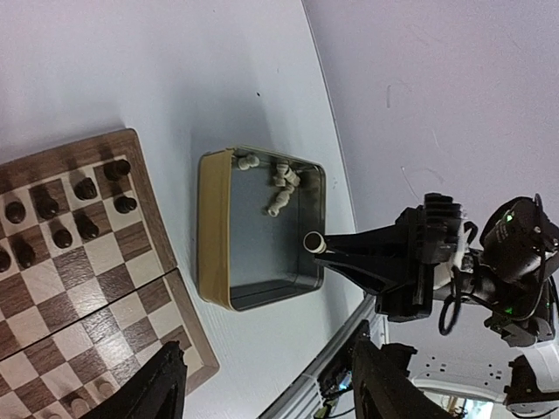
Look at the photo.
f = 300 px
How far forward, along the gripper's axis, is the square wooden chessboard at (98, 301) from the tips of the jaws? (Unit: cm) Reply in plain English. The forward distance from the fingertips along the gripper's pointing direction to the square wooden chessboard is 10.3 cm.
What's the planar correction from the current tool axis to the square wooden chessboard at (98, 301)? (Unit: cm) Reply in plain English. To center the square wooden chessboard at (98, 301) on the tool axis, the gripper moves 15.3 cm left and 8.5 cm down.
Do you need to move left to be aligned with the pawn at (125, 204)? yes
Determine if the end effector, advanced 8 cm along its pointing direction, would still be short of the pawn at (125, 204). yes
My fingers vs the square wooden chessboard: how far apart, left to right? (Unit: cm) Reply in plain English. The TCP must translate sideways to align with the square wooden chessboard, by 15.3 cm left.
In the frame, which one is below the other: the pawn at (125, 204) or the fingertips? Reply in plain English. The fingertips appear below the pawn at (125, 204) in the frame.
